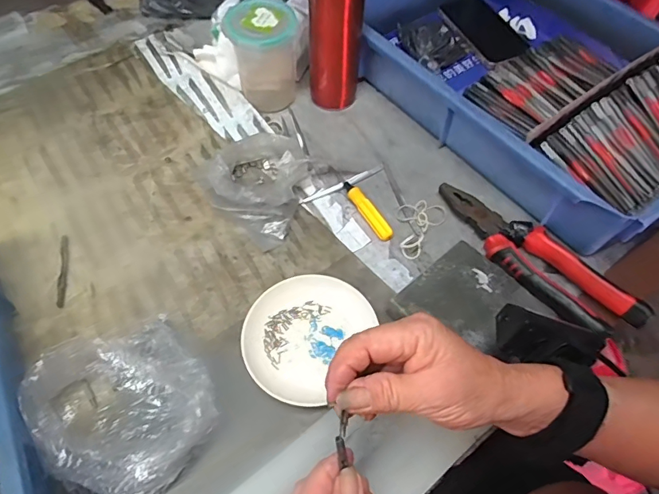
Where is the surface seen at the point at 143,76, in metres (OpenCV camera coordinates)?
(-0.245, -0.223, 0.603)

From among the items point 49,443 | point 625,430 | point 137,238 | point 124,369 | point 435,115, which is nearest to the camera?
point 625,430

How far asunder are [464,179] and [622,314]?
213 millimetres

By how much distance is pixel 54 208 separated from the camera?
0.485m

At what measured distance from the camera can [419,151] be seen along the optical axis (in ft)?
1.793

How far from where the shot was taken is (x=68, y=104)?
1.854 ft

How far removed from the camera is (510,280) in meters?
0.422

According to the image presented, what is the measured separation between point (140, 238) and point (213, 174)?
0.329 ft

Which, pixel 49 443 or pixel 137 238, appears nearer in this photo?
pixel 49 443

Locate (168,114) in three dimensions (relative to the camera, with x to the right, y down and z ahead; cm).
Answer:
(-20.1, -16.4, 56.9)

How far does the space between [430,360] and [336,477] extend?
0.090 meters

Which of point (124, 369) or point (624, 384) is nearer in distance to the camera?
point (624, 384)

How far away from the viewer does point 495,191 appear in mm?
516

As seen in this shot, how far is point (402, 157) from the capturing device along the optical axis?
53.9 cm

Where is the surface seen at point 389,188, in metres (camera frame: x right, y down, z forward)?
(0.068, -0.065, 0.513)

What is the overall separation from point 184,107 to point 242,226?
0.203 metres

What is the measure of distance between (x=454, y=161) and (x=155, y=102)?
380 mm

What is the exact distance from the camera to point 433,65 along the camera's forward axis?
0.592 metres

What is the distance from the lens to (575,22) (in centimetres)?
62.3

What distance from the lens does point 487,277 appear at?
1.372 feet

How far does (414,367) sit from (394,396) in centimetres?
2.0

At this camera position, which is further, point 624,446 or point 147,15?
point 147,15

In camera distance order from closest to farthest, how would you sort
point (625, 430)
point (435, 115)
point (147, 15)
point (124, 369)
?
point (625, 430) < point (124, 369) < point (435, 115) < point (147, 15)
